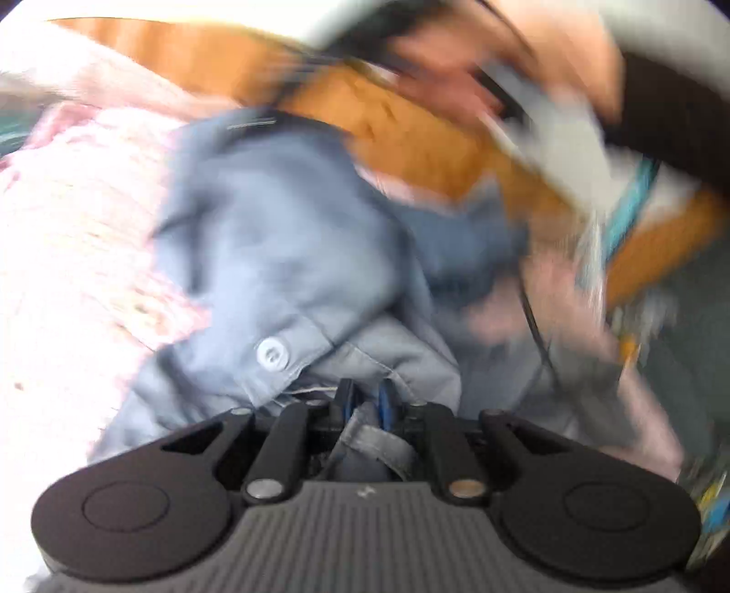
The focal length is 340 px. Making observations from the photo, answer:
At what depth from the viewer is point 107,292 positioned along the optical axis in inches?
9.00

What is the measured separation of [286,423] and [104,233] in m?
0.313

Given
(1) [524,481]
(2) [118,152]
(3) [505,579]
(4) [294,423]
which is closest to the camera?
(3) [505,579]

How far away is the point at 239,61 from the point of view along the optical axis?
417 millimetres

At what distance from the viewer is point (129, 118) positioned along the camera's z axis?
1.218ft

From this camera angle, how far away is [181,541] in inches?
1.55

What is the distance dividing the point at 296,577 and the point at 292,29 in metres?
0.620

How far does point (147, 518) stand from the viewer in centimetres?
4.2

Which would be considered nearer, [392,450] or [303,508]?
[303,508]

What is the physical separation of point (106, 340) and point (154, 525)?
0.237 m

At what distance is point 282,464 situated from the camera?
6.7cm

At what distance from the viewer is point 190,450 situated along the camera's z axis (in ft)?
0.240

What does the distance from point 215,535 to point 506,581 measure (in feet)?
0.152

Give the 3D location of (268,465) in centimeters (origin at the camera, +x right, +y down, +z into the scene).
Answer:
(-2.1, 3.4, 6.6)

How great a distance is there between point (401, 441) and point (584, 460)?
52 mm

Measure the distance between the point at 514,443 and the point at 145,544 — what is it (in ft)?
0.269

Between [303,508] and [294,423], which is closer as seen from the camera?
[303,508]

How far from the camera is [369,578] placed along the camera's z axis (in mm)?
38

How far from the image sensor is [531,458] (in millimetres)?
65

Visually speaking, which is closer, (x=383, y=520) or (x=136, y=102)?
(x=383, y=520)

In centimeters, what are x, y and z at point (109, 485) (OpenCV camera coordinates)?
(-5.3, 3.6, 4.7)

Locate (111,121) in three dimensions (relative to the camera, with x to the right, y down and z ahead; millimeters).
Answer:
(-390, -288, 347)

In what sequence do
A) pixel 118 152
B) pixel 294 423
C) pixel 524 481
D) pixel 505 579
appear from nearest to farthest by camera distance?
pixel 505 579 → pixel 524 481 → pixel 294 423 → pixel 118 152
